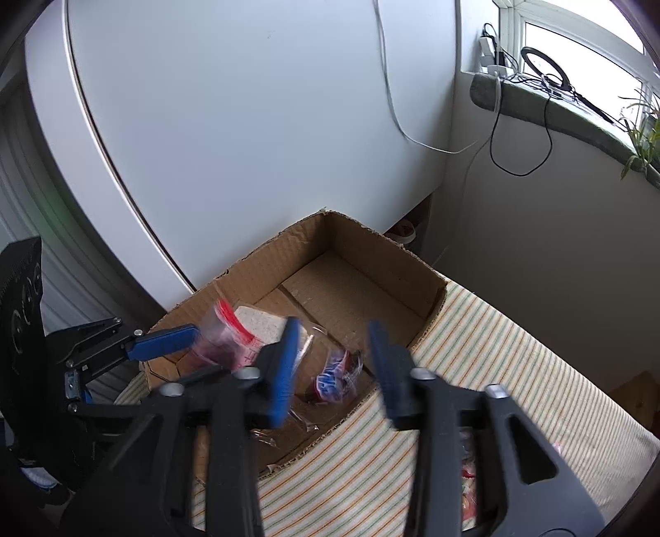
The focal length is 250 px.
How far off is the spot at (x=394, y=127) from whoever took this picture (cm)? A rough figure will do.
36 centimeters

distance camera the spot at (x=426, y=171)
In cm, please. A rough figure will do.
52 centimeters

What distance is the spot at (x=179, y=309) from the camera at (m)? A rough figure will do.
0.21 meters

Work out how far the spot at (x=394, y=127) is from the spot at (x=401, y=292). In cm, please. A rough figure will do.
27 centimeters

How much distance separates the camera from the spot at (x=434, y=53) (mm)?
322 millimeters

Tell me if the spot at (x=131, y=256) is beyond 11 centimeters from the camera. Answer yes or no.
Yes

